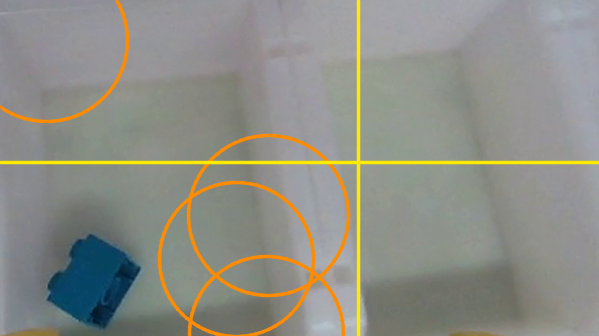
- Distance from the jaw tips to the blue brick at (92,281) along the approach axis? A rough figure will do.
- 12cm
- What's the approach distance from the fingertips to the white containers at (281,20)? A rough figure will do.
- 17cm
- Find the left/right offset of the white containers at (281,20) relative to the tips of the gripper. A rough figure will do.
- 1cm right
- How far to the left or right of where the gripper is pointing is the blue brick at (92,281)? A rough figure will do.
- 7cm left
